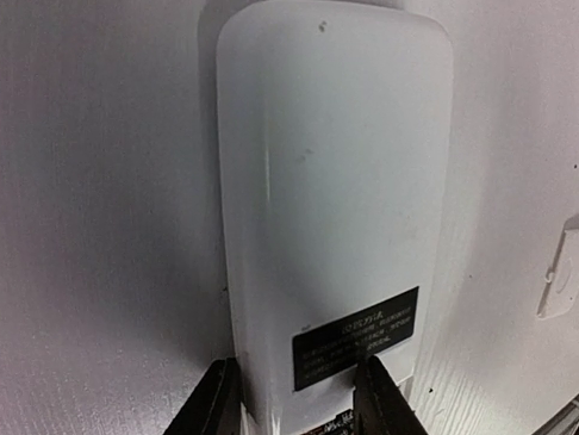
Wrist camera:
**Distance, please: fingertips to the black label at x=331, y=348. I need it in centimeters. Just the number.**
1.6

